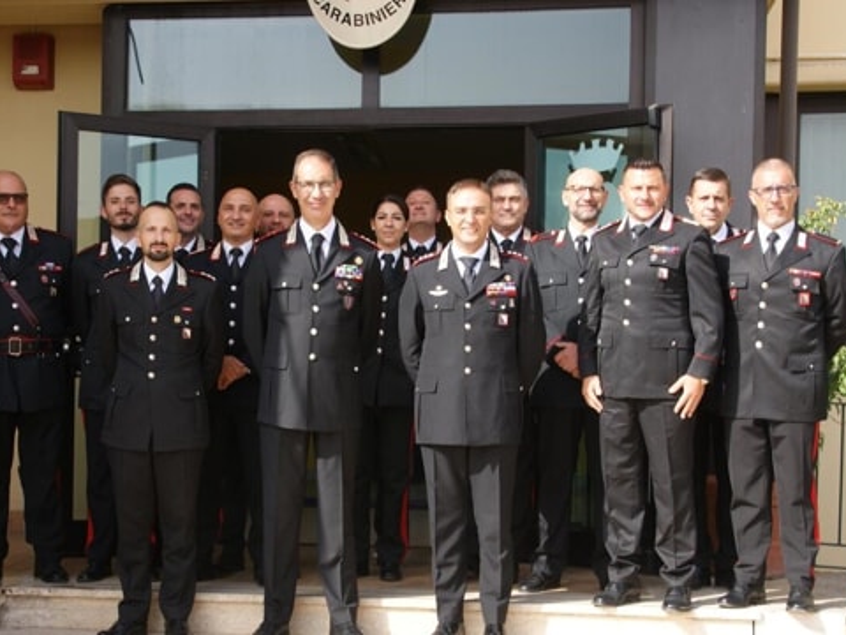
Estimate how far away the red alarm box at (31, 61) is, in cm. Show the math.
Edges: (33, 32), (33, 91)
True size ≈ 33.8 cm
Apparent size = 91 - 32 = 59 px
Focal length ≈ 1210 px
Depth = focal length · true size / apparent size = 1210 · 33.8 / 59 = 693.2 cm
